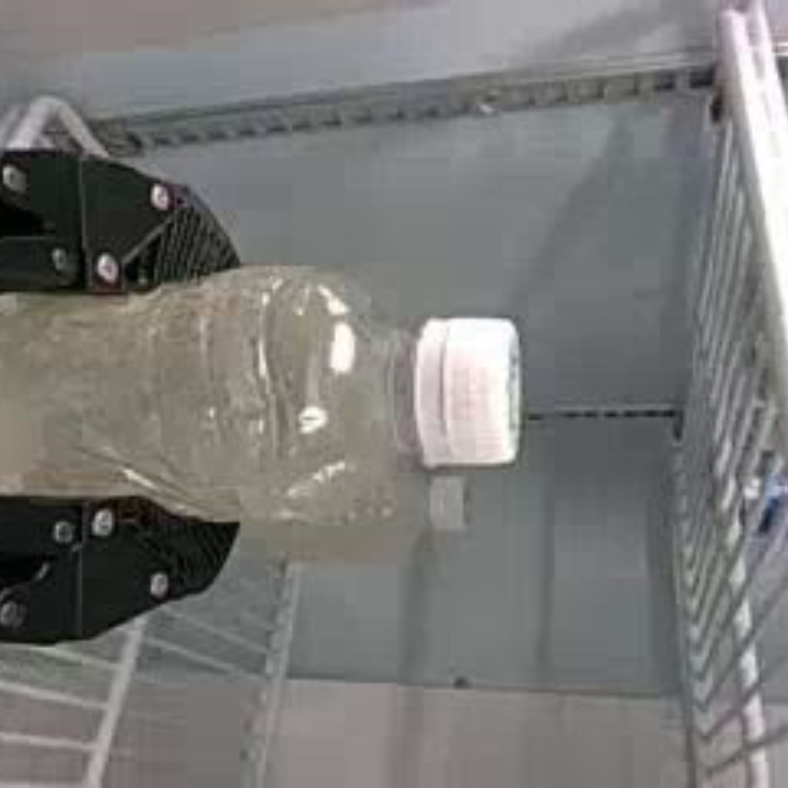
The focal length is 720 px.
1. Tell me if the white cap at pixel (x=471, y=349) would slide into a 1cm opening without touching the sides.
no
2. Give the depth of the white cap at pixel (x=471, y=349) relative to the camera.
14cm
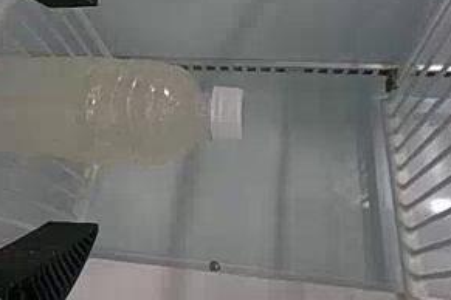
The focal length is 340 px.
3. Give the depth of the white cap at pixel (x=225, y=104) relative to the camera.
18cm
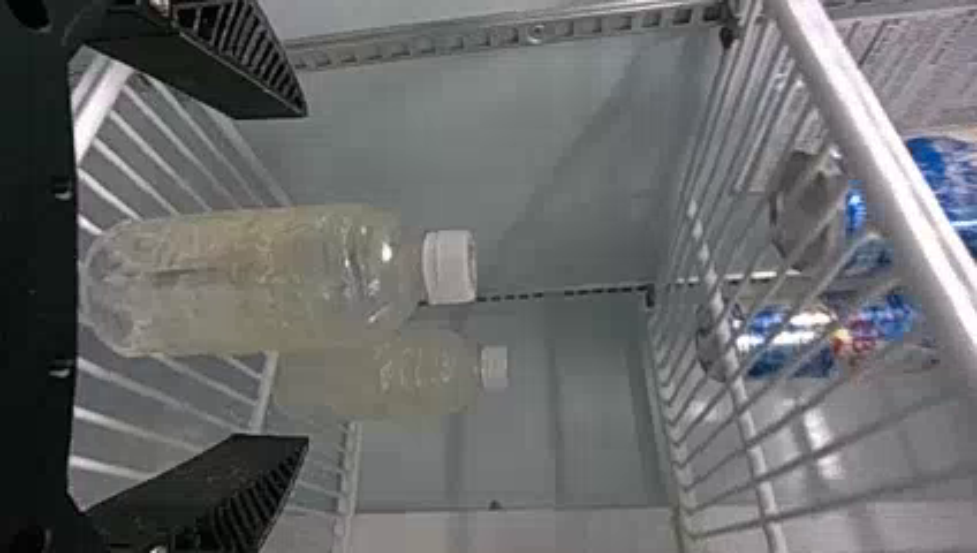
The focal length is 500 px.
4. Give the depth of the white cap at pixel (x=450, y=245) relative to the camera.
20cm
